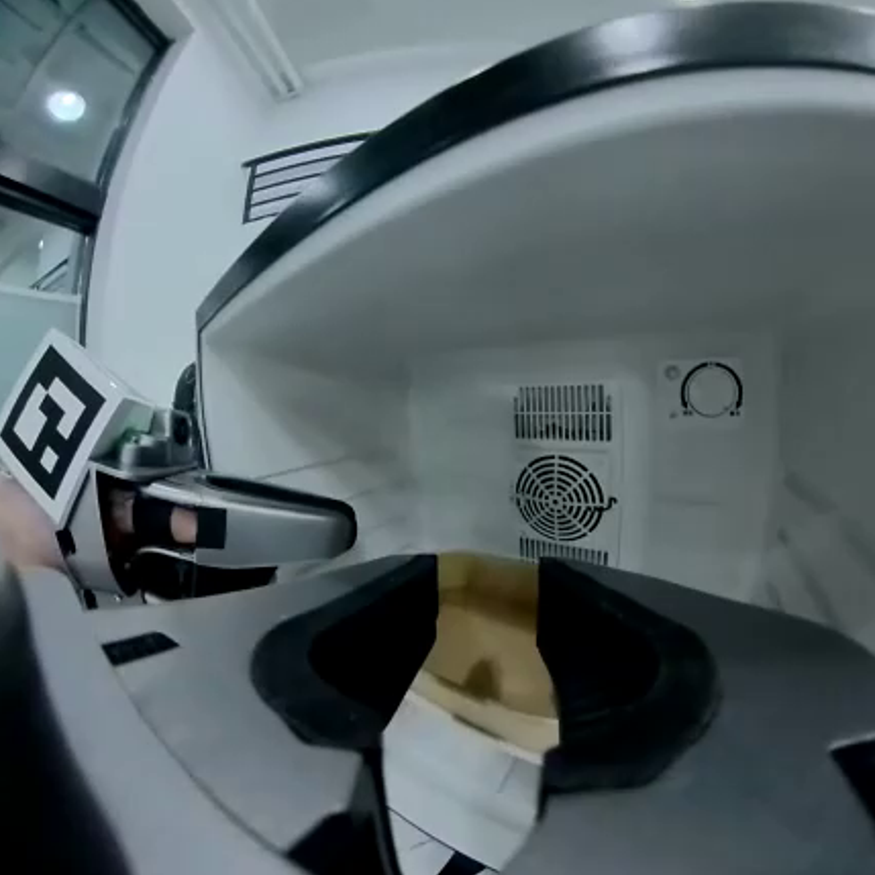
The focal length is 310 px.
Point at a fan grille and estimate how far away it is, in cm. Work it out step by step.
Pixel: (568, 494)
Endpoints: (525, 465), (593, 533)
Span in pixels = sqrt((593 - 525)**2 + (533 - 465)**2) = 96 px
Physical span ~ 8.6 cm
Distance = focal length * physical span / span in pixels = 310 * 8.6 / 96 = 27.8 cm
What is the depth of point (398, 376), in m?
0.33
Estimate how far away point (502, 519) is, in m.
0.30
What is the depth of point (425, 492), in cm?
35.1
